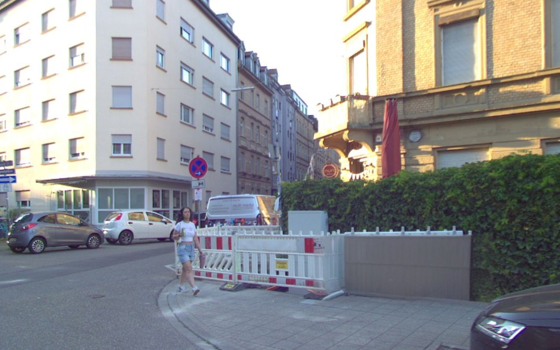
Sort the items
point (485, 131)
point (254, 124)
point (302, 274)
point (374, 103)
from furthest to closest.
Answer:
point (254, 124) → point (374, 103) → point (485, 131) → point (302, 274)

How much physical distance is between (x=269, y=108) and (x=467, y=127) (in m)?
39.7

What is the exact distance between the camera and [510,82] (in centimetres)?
1403

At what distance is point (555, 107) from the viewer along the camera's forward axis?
13.3 metres

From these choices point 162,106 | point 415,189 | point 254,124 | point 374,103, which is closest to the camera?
point 415,189

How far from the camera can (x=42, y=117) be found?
29746 mm

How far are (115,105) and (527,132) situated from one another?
2104 cm

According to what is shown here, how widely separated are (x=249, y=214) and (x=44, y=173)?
2155 centimetres

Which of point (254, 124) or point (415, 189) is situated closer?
point (415, 189)

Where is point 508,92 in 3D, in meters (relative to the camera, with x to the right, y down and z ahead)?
(6.52, -2.28, 14.04)

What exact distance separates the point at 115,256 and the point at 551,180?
12081 mm

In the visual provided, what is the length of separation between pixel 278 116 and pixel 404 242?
50.6 meters

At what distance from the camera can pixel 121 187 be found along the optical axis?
2602 centimetres

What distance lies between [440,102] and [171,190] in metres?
18.9

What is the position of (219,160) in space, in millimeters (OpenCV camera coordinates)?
(-4989, -1182, 37625)

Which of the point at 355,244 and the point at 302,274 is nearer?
the point at 355,244

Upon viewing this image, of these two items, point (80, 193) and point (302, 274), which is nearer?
point (302, 274)

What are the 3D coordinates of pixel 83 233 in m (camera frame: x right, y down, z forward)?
(-7.53, 2.17, 17.04)

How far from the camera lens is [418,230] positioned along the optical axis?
8.06 metres

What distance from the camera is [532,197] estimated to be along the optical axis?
723cm

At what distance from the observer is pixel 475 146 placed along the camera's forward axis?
47.7ft

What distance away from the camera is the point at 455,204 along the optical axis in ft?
25.8

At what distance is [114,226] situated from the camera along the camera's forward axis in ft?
62.9
